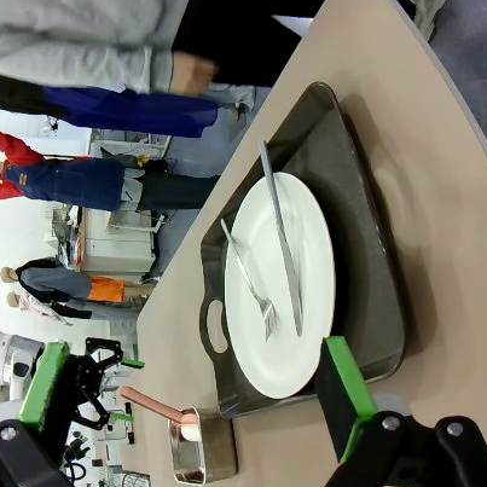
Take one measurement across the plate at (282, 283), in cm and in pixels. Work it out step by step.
Real span ≈ 25.0 cm
Opposite edges: (279, 173), (279, 398)
Apparent span = 398 − 173 = 225 px
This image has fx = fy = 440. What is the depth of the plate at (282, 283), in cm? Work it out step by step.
Distance = focal length × real span ÷ apparent span = 440 × 25.0 ÷ 225 = 48.9 cm
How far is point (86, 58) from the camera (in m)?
0.770
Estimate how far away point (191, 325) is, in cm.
84.7
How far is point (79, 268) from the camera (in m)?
4.530
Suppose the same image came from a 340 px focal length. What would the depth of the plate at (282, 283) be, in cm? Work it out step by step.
Distance = focal length × real span ÷ apparent span = 340 × 25.0 ÷ 225 = 37.8 cm
